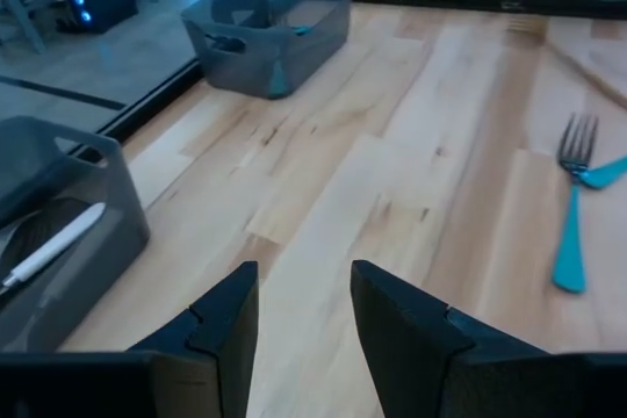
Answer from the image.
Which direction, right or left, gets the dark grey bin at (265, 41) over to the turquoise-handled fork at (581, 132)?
right
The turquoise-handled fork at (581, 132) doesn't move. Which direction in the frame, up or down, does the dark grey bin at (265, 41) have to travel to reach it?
down
